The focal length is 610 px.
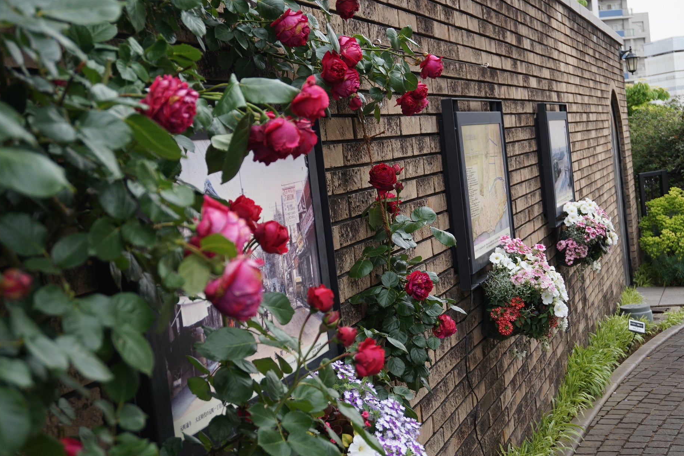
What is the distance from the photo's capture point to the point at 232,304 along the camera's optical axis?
775 mm

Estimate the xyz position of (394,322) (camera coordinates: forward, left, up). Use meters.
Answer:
(2.35, -0.20, -0.36)

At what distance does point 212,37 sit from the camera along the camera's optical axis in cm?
166

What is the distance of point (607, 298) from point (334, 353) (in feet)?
20.9

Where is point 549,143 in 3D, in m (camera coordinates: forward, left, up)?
(5.09, -1.73, 0.71)

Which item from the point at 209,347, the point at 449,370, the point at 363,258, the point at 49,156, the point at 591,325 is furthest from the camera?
the point at 591,325

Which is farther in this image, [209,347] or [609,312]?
[609,312]

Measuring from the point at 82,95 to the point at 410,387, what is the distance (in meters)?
1.78

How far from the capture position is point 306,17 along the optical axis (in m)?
1.71

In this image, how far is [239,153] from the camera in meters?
1.11

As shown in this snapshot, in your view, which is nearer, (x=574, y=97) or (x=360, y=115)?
(x=360, y=115)

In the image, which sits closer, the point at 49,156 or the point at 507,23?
the point at 49,156

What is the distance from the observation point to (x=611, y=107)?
31.9ft

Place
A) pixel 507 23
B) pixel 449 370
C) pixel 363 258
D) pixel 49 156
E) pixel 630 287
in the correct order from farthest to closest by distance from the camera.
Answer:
pixel 630 287, pixel 507 23, pixel 449 370, pixel 363 258, pixel 49 156

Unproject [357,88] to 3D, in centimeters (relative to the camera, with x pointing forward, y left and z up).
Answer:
(190, -5, 43)

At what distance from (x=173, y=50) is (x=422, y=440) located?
2101mm

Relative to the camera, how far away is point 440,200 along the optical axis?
10.6 feet

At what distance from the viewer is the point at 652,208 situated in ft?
33.8

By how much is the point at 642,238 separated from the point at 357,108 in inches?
363

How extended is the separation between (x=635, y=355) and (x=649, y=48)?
60791 mm

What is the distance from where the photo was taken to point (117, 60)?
1055mm

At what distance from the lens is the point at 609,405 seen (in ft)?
17.7

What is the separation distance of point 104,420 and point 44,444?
2.08ft
